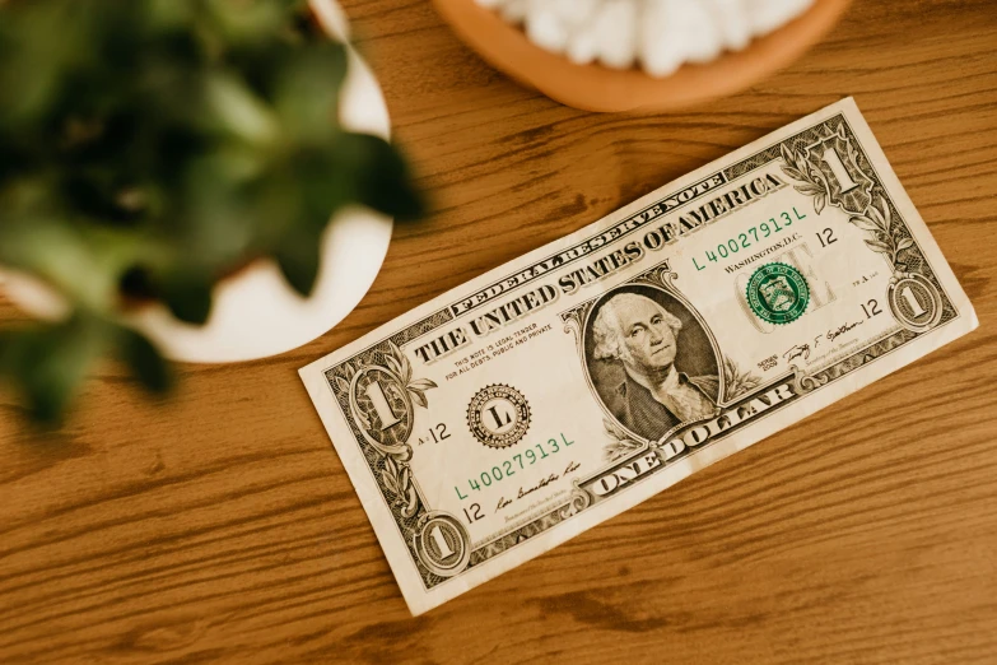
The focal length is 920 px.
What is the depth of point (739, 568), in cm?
22.6
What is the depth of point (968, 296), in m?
0.233
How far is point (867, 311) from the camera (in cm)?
23.3
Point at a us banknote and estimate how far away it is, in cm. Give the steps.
Pixel: (637, 354)
Edges: (357, 492), (912, 212)
Size in the image = √((912 - 357)² + (492 - 212)²) = 622 px
Physical size ≈ 15.5 cm
Distance from the camera = focal length × physical size / size in the image = 920 × 15.5 / 622 = 22.9 cm
